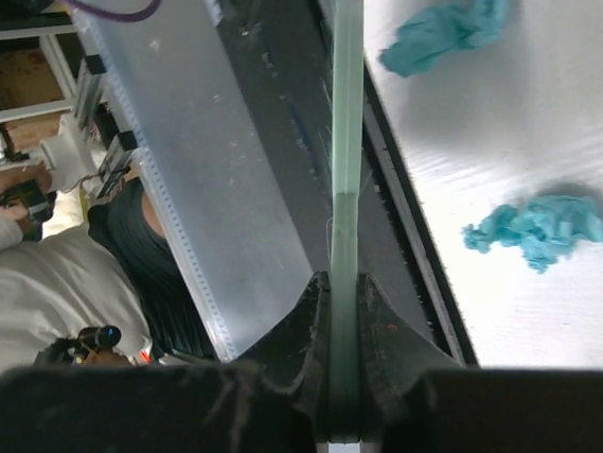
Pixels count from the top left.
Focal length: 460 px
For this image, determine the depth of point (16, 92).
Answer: about 2461 millimetres
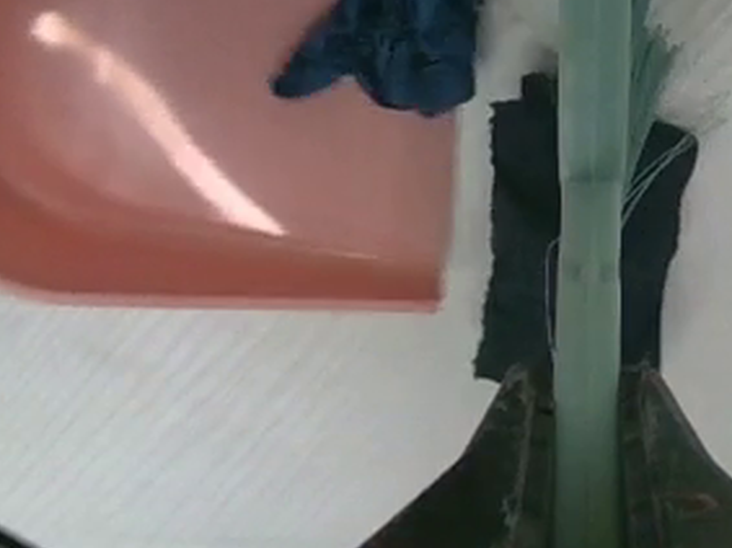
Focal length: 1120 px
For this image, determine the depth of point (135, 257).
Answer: about 313 millimetres
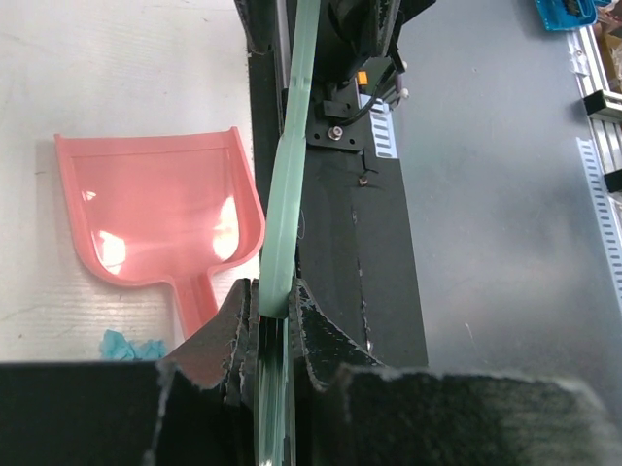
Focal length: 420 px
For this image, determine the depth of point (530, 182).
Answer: about 552 millimetres
